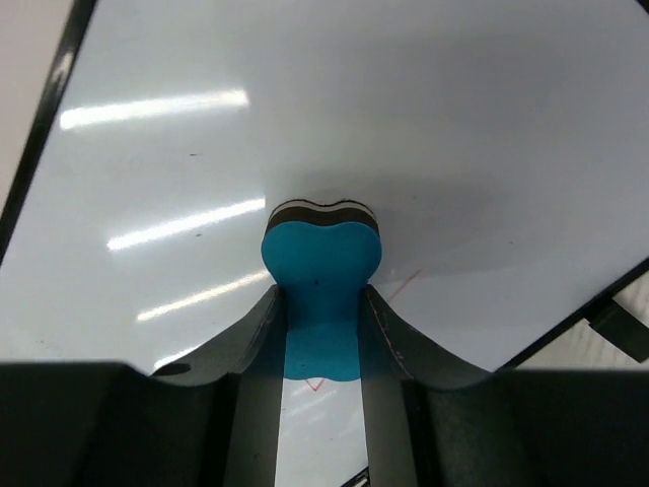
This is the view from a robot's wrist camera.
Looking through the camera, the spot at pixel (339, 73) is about 12.1 centimetres away.
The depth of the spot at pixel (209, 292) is 16.1 centimetres.
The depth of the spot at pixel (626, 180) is 13.9 centimetres.
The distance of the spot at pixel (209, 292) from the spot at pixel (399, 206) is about 8.3 centimetres.
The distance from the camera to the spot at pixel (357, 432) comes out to 20.7 centimetres.
